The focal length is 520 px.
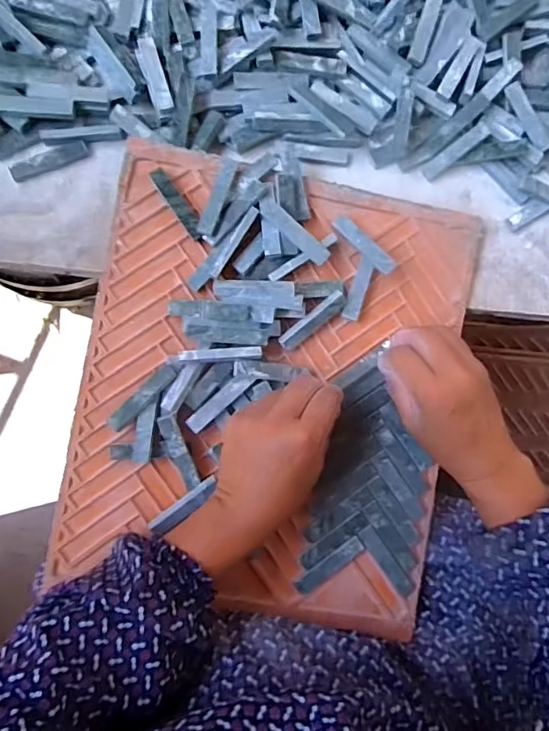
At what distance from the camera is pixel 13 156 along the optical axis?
0.42 meters

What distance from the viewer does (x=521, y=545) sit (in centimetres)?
34.6

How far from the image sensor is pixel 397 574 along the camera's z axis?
42.7 centimetres

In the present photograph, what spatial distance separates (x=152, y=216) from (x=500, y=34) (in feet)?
1.11

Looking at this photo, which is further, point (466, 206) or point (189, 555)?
point (466, 206)

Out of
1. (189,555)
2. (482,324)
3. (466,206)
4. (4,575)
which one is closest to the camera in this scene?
(189,555)

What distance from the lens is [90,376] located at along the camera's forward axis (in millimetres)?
411

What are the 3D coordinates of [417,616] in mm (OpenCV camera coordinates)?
(119, 209, 432)

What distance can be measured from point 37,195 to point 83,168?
0.04 metres

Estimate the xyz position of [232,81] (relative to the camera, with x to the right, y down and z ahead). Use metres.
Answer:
(-0.035, -0.237, 0.433)

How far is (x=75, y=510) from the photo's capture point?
406 millimetres

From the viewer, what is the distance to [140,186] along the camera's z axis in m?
0.42

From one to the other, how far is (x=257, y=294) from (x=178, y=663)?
26.6 centimetres

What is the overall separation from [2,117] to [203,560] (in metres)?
0.38

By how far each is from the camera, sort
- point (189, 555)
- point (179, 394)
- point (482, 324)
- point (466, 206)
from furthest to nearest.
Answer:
point (482, 324) > point (466, 206) > point (179, 394) > point (189, 555)

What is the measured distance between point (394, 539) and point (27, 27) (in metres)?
0.52

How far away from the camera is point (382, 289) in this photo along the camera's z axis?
436 mm

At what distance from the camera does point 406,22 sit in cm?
44.0

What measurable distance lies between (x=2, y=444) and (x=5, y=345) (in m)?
0.16

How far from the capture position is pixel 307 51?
43.5 centimetres

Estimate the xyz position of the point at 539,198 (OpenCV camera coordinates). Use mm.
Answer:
(228, -144, 447)

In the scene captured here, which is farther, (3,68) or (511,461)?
(3,68)

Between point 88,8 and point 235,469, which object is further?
point 88,8
